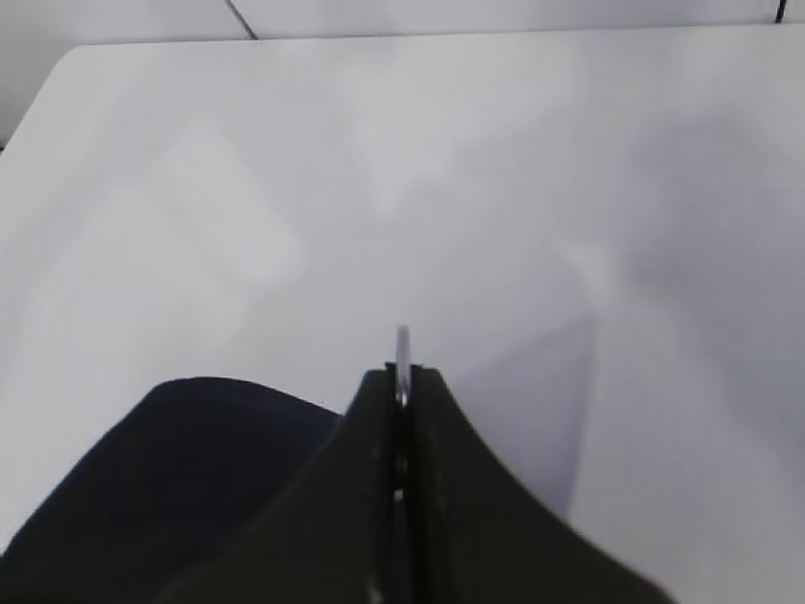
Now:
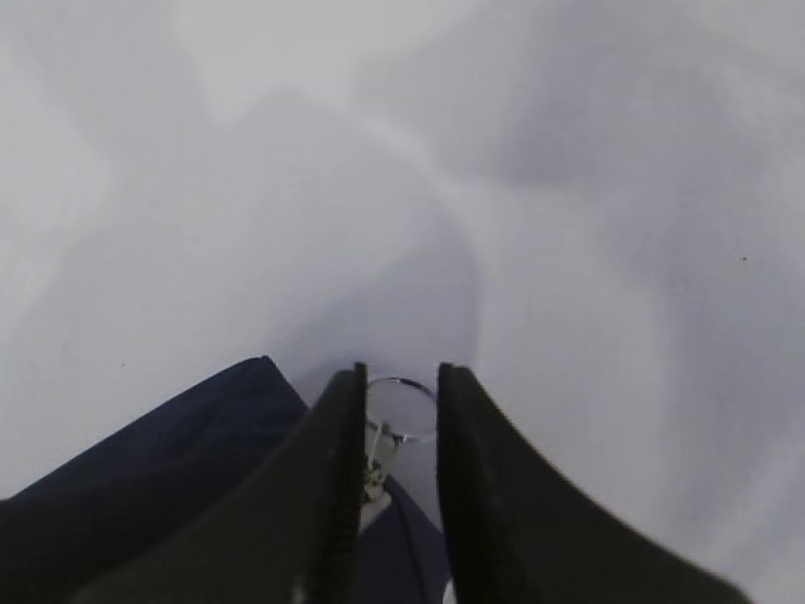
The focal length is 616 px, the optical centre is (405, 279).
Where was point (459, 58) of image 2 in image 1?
[630, 171]
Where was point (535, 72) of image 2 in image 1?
[702, 188]
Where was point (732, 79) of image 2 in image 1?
out of view
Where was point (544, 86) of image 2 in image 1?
[710, 200]
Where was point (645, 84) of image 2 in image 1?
out of view
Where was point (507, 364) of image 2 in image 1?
[673, 447]
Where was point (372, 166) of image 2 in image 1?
[545, 257]
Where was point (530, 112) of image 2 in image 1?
[697, 222]
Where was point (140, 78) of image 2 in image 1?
[338, 169]
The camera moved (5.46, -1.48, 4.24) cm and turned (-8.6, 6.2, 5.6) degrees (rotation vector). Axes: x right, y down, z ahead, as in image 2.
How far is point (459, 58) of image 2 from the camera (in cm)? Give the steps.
Same point in image 1: (630, 171)
Lens distortion: small
Without the rotation = (630, 171) rotated by (8.6, -6.2, -5.6) degrees = (548, 59)
Shift in x = 548 - 459 = 89 px
Pixels from centre = 548 - 405 = 143 px
Depth = (focal length * move right - pixels from centre * move ahead) / shift = (616 * 5.46 - 143 * 4.24) / 89 = (3363.36 - 606.32) / 89 = 2757.04 / 89 = 31.0 cm
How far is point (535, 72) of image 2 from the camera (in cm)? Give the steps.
Same point in image 1: (702, 188)
Lens distortion: small
Without the rotation = (702, 188) rotated by (8.6, -6.2, -5.6) degrees = (618, 71)
Shift in x = 618 - 535 = 83 px
Pixels from centre = 618 - 405 = 213 px
Depth = (focal length * move right - pixels from centre * move ahead) / shift = (616 * 5.46 - 213 * 4.24) / 83 = (3363.36 - 903.12) / 83 = 2460.24 / 83 = 29.6 cm
